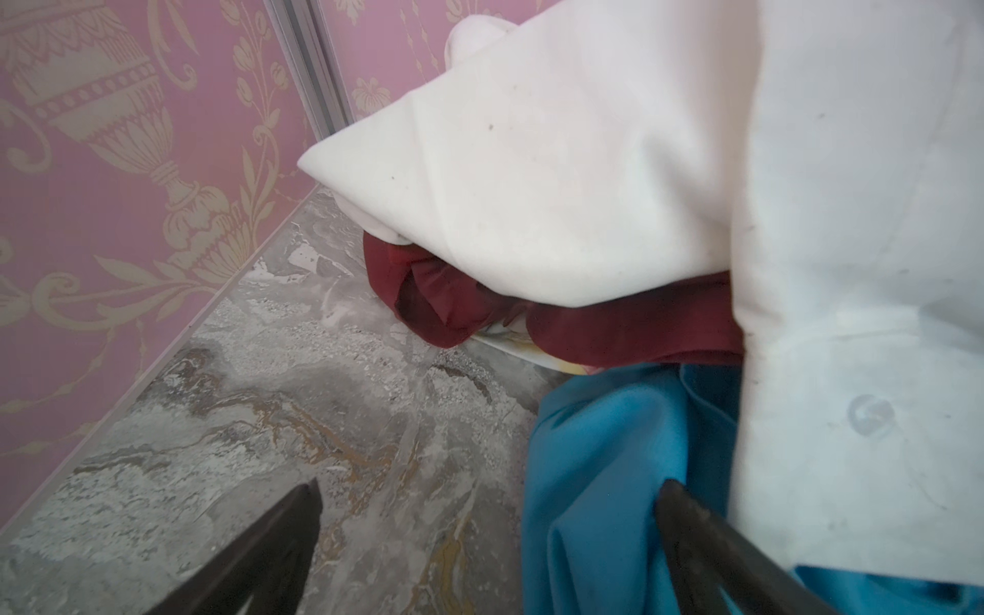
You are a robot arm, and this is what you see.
[request] For someone behind the camera facing the same way, is the dark red garment at <674, 323> on their left-hand side?
[reply] No.
[request] Which border of the frame, left or right, lies nearest the dark red garment at <674, 323>?
[reply] Right.
